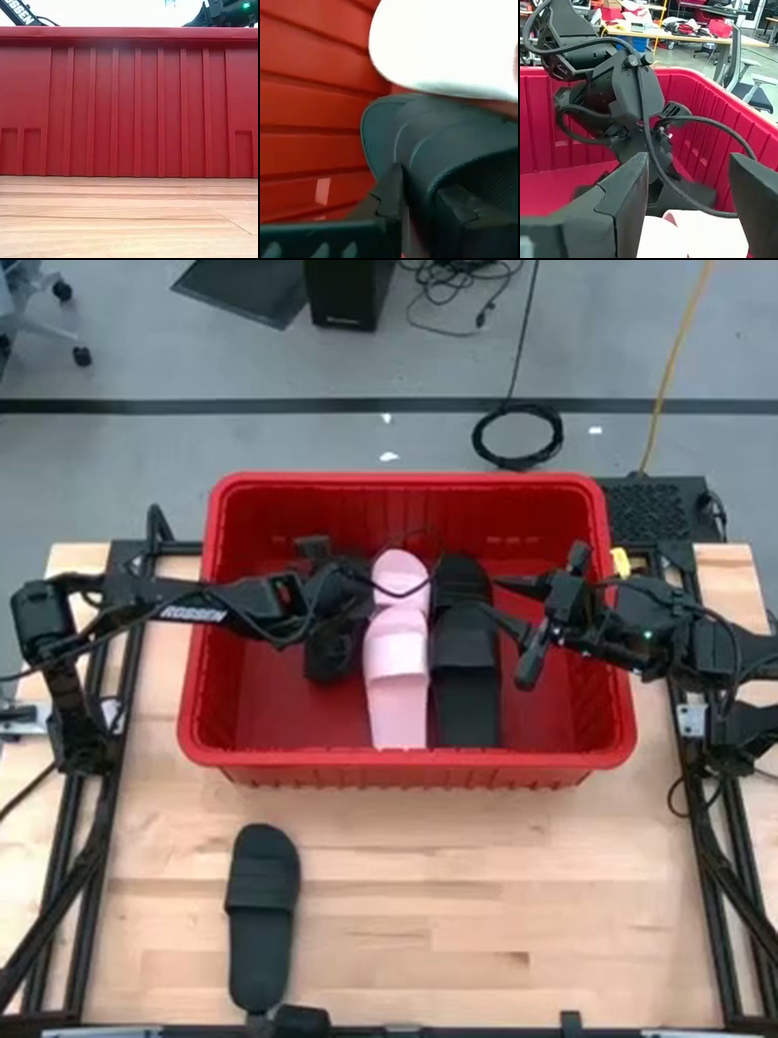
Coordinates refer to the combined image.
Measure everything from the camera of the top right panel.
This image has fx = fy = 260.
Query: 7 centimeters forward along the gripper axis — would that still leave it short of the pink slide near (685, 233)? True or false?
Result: true
